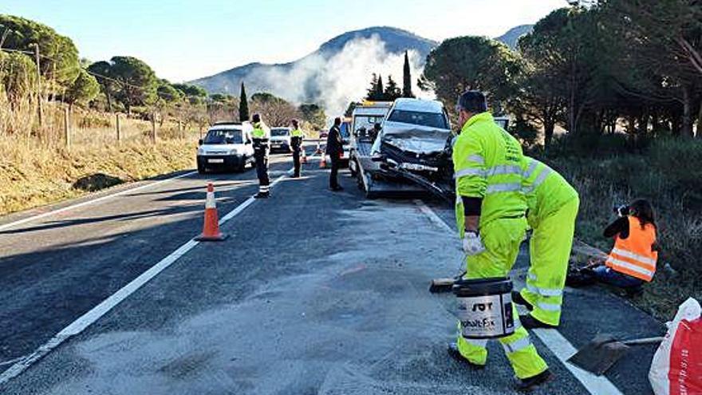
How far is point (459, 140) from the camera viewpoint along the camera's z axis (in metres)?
3.96

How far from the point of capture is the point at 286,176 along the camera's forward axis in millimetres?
19531

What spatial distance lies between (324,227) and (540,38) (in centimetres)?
2476

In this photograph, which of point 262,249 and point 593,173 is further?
point 593,173

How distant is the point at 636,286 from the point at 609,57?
14.6m

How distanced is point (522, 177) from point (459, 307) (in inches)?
38.7

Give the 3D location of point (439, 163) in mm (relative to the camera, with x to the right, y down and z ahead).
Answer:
(1834, -691, 12602)

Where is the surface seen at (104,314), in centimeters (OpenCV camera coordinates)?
(-212, 101, 526)

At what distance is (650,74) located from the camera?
747 inches

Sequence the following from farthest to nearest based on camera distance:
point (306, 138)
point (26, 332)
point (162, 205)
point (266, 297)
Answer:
1. point (306, 138)
2. point (162, 205)
3. point (266, 297)
4. point (26, 332)

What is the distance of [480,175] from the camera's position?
382 cm

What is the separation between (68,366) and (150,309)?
1280 millimetres

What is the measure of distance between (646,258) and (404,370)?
10.0ft

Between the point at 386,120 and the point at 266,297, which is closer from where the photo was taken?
the point at 266,297

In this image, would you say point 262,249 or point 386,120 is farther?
point 386,120

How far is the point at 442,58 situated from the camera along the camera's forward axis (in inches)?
1721

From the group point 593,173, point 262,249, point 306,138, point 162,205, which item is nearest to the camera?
point 262,249

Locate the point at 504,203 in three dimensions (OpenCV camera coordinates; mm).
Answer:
(981, 41, 3904)

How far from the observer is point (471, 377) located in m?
3.93

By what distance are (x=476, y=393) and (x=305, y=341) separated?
140 cm

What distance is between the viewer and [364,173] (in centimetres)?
1396

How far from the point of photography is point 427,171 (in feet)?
41.4

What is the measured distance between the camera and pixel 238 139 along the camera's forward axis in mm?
22656
